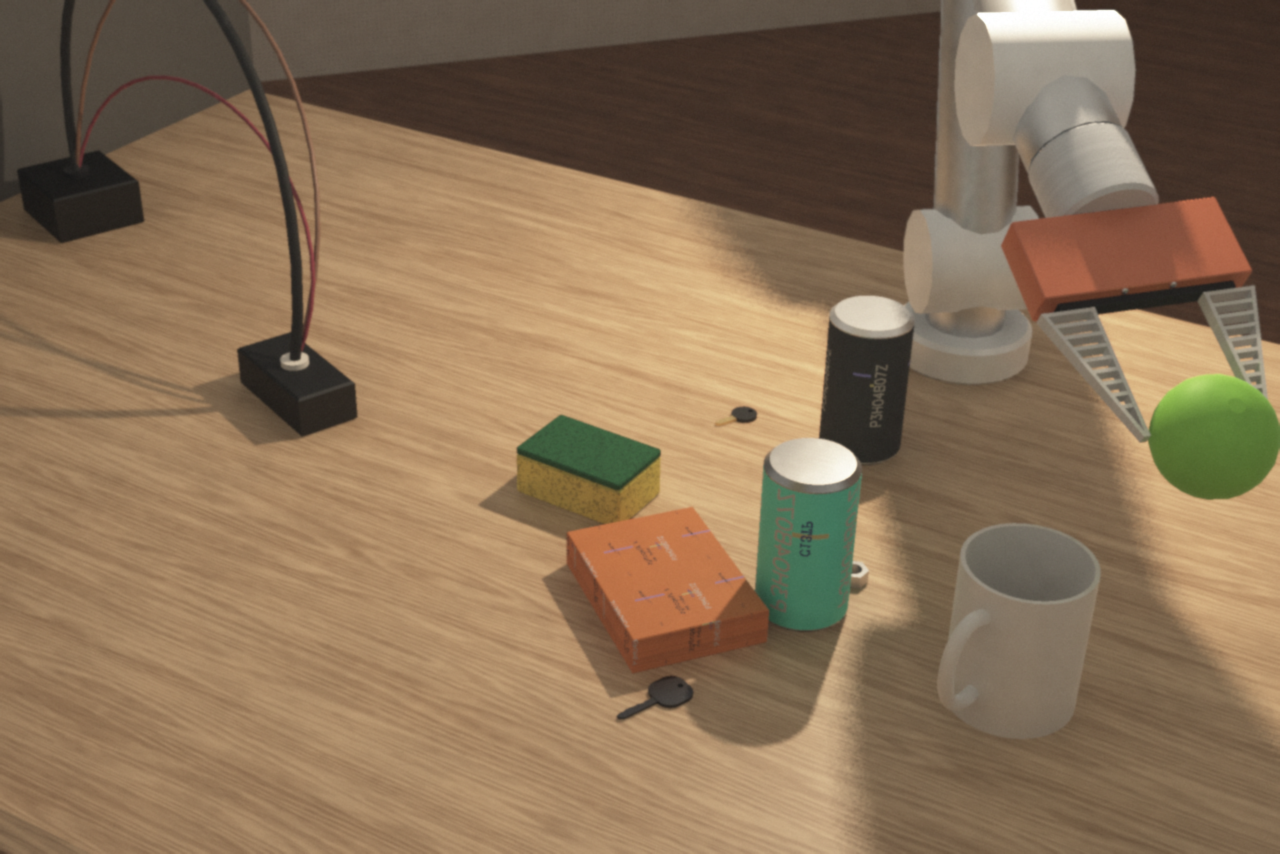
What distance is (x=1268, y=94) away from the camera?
3874mm

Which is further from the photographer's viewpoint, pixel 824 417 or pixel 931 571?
pixel 824 417

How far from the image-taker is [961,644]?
1068mm

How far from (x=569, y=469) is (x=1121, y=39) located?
0.49 metres

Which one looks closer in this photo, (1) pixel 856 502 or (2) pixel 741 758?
(2) pixel 741 758

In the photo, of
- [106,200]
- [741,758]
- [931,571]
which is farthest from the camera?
[106,200]

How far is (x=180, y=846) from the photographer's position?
40.26 inches

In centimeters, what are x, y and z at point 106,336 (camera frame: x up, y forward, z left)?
(8.0, 154.9, 47.3)

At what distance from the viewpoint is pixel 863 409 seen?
1360 mm

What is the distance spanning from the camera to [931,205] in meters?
3.32

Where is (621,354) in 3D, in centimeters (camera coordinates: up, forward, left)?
(6.4, 154.0, 1.6)

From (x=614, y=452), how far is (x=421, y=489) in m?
0.15

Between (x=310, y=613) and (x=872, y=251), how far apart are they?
754 mm

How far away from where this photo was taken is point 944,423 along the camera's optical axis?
57.10 inches

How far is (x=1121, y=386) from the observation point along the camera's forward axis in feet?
3.53

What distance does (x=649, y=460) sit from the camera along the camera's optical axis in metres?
1.32

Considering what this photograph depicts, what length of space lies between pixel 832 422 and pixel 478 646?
1.181 ft
